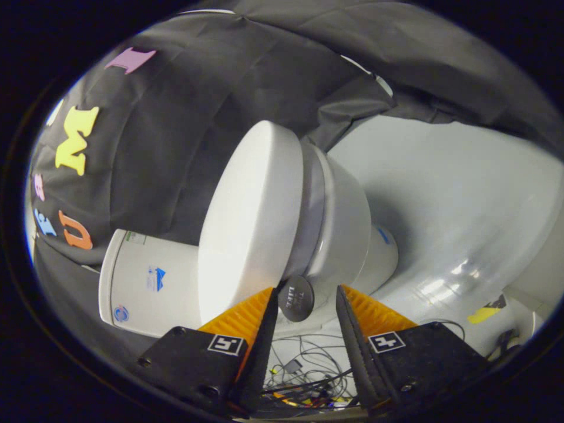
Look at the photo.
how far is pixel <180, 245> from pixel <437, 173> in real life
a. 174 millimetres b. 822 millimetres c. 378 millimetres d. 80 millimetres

b

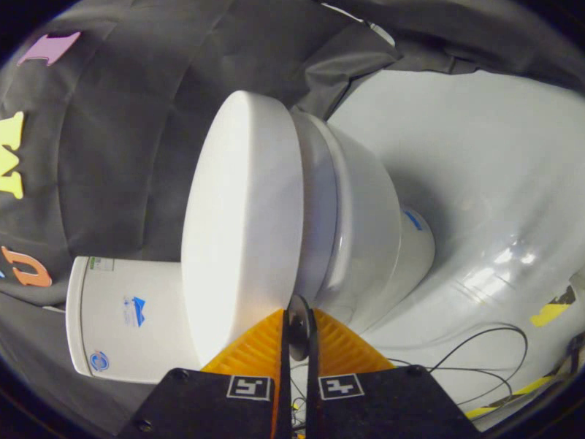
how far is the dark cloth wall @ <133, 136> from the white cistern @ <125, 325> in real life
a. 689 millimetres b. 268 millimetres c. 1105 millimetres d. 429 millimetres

a

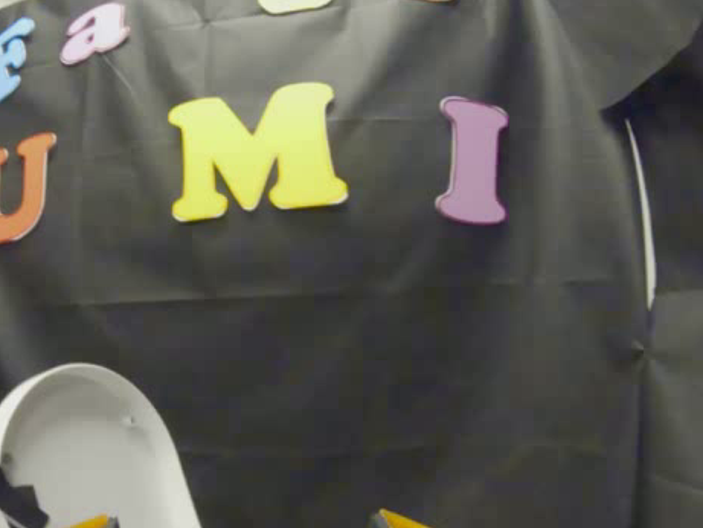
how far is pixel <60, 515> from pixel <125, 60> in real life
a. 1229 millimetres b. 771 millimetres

a

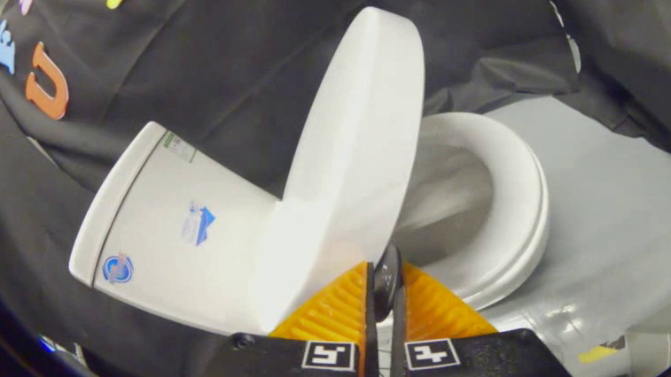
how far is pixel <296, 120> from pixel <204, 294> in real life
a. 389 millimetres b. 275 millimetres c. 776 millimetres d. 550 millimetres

c

